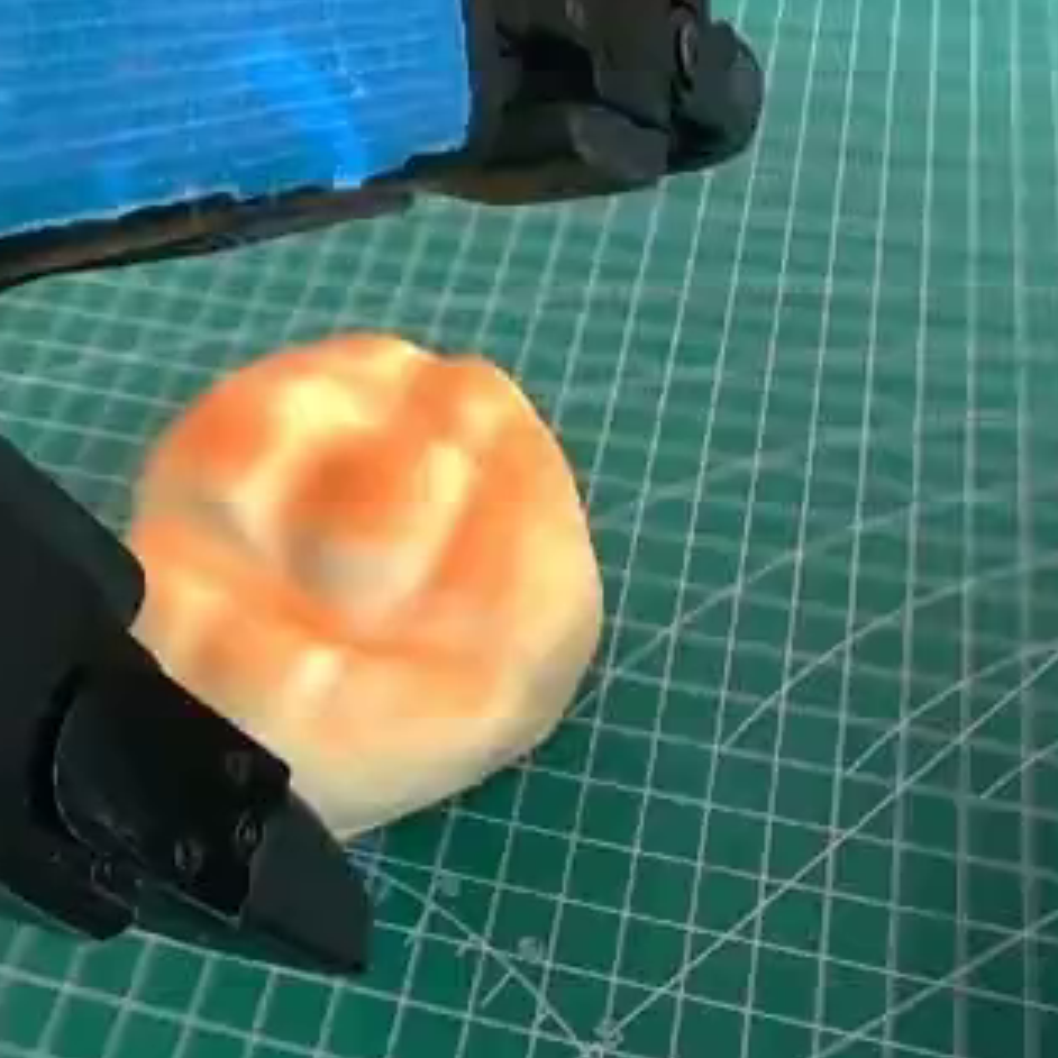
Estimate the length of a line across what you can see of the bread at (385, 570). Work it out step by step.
Physical size ≈ 7.5 cm
Edge pixels: (205, 390), (548, 733)
Apparent size = √((548 - 205)² + (733 - 390)²) = 485 px
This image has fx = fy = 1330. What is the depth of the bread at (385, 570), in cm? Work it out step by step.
Depth = focal length · physical size / apparent size = 1330 · 7.5 / 485 = 20.6 cm
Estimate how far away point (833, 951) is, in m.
0.191
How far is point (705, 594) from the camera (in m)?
0.229
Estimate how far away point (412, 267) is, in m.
0.282
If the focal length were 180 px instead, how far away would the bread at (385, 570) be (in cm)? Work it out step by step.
Depth = focal length · physical size / apparent size = 180 · 7.5 / 485 = 2.8 cm
